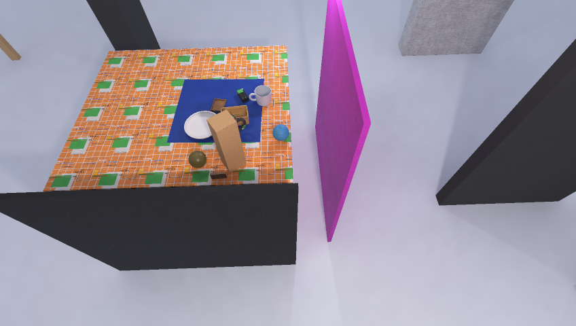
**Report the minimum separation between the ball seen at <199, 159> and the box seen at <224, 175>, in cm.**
4.8

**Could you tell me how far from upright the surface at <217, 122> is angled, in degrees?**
90

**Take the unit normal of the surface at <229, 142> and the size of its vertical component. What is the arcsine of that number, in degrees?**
0

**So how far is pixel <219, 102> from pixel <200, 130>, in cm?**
17.4

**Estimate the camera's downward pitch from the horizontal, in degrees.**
57

